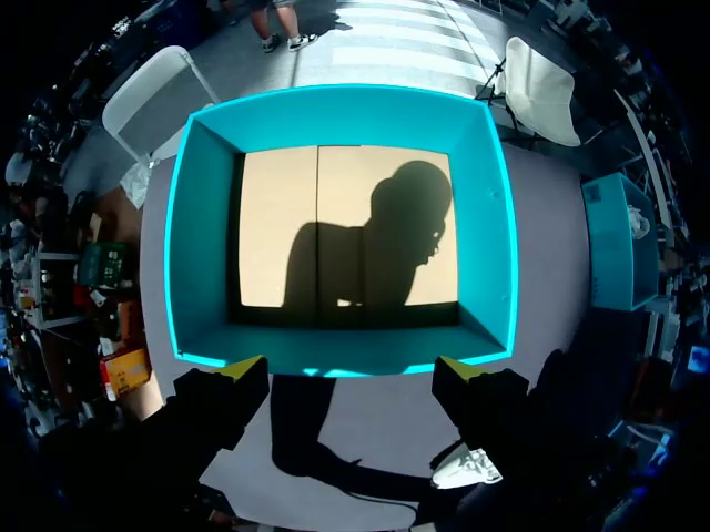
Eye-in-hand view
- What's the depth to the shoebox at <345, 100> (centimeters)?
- Depth: 22.0 cm.
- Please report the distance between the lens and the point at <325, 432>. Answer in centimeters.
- Close to 33.9 cm.
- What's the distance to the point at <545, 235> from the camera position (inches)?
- I'd estimate 13.4 in.
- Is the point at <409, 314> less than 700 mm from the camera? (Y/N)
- Y
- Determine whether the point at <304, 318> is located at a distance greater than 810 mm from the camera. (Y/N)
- N
